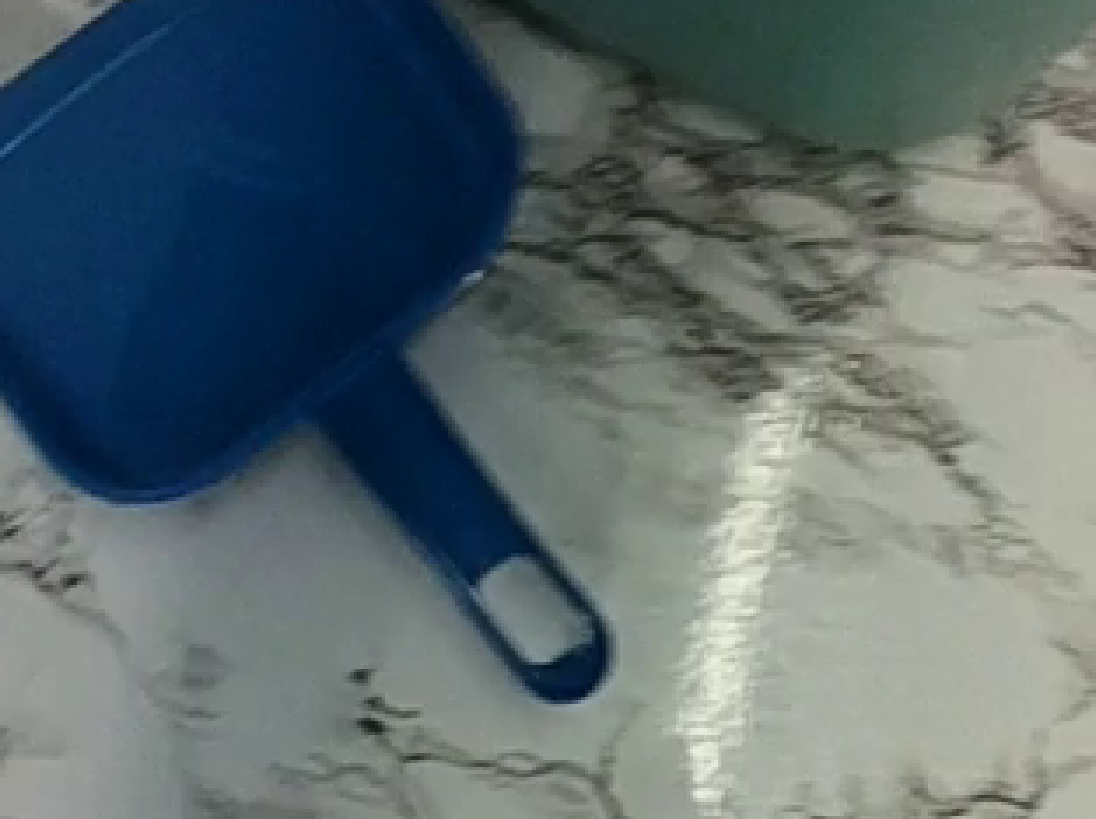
What does the handle measure across (millimeters)? A rough figure will do. Answer: 19 mm
Tell me the actual length of the handle. (Unit: millimeters) A rough figure will do. Answer: 77 mm
I want to know how far the blue dustpan is from the camera. (Unit: millimeters) A rough figure will do. Answer: 226 mm
